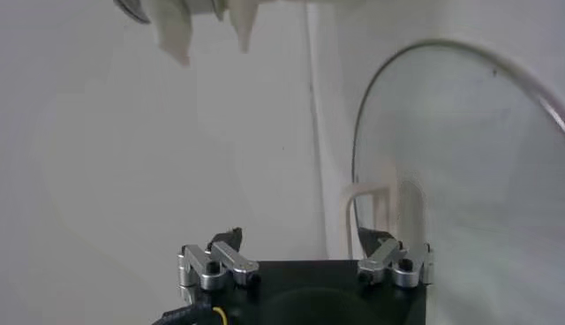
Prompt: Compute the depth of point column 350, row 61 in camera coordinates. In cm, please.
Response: 34.5

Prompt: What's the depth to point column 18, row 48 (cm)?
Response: 46.6

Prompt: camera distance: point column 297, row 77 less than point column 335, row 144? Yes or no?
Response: No.

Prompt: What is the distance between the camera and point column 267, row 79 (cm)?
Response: 53.7

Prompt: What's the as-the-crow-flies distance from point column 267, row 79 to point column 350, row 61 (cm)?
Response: 22.5

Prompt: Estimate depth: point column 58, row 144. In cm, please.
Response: 49.4

